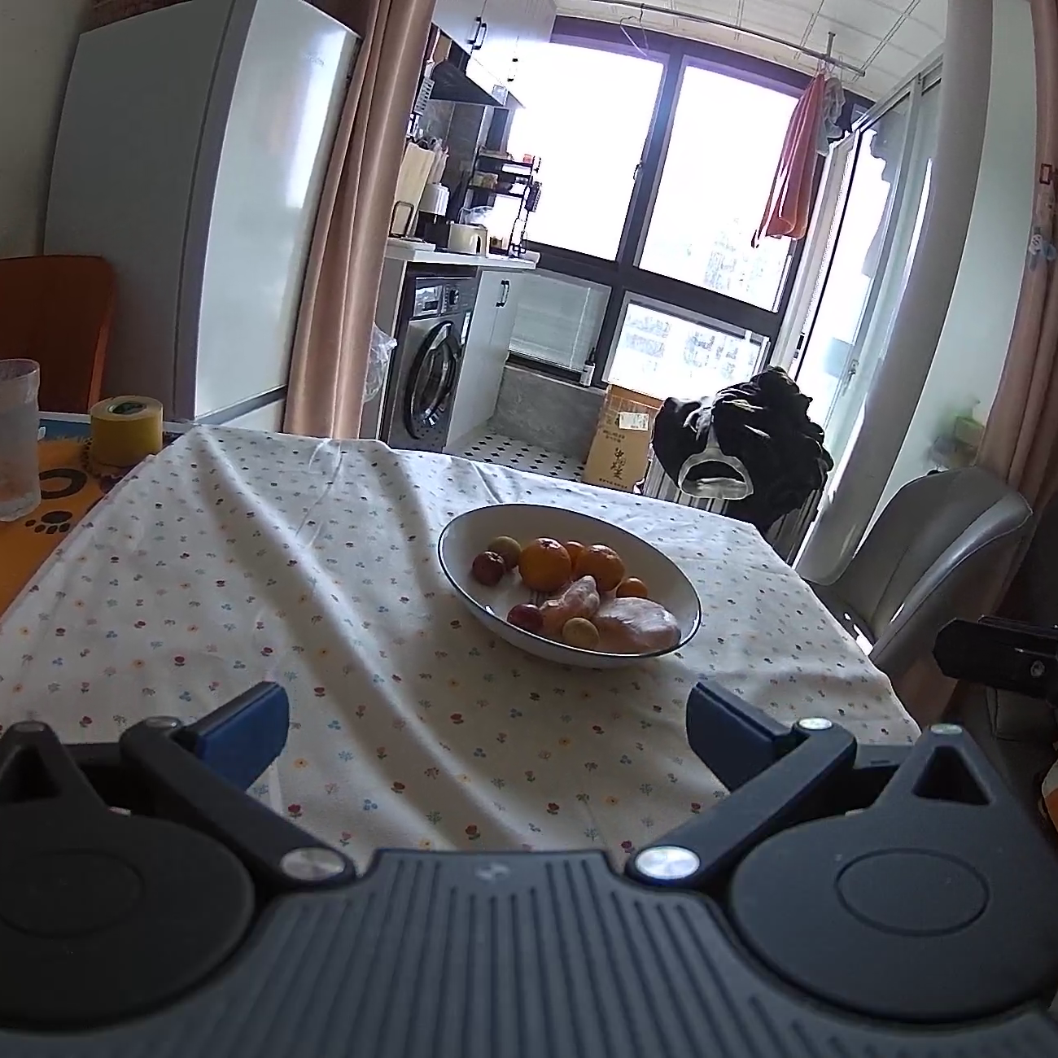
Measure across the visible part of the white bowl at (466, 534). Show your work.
Actual span ≈ 20.5 cm
Opposite edges: (437, 544), (696, 630)
Span in the image = √((696 - 437)² + (630 - 544)²) = 273 px
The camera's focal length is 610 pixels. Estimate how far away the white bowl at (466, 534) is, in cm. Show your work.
Depth = focal length · actual span / span in the image = 610 · 20.5 / 273 = 45.8 cm
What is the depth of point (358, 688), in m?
0.350
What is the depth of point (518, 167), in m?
2.597
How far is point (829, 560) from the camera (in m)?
1.393
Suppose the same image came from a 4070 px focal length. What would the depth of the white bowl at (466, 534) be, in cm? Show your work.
Depth = focal length · actual span / span in the image = 4070 · 20.5 / 273 = 305.6 cm
